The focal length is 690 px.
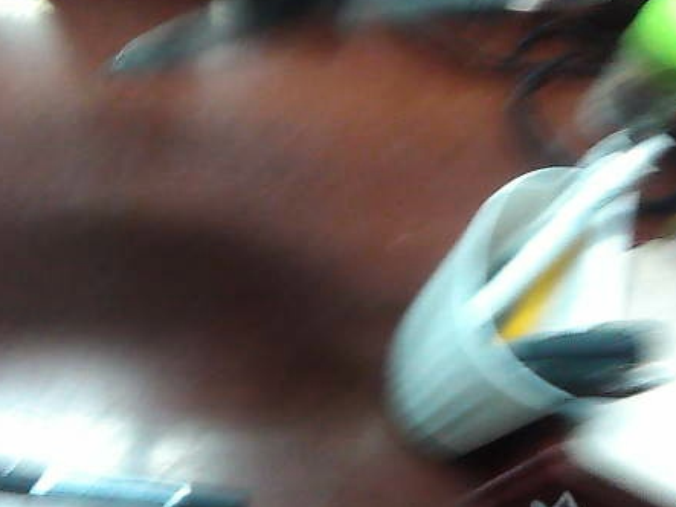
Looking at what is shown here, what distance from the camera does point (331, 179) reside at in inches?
14.67

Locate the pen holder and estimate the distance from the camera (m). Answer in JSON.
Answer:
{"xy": [461, 368], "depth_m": 0.253}

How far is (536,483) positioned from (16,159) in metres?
0.284

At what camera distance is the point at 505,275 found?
0.869ft

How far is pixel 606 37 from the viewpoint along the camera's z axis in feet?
1.496

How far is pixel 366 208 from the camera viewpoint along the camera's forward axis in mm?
367

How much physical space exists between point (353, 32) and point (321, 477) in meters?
0.266

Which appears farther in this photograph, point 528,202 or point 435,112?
point 435,112

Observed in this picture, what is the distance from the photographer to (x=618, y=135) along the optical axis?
0.417 m

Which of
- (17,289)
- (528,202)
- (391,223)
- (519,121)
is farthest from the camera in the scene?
(519,121)

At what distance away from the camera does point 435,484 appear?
30.5 cm

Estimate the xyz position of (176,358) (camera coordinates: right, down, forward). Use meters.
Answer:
(-0.073, 0.047, 0.312)

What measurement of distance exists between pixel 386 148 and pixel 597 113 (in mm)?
135

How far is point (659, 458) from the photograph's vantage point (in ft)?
0.761

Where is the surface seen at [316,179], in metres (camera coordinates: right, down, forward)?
(-0.011, -0.040, 0.371)

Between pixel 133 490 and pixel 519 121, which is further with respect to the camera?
pixel 519 121

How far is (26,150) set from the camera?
350 mm

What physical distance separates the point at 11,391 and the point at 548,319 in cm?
22.2
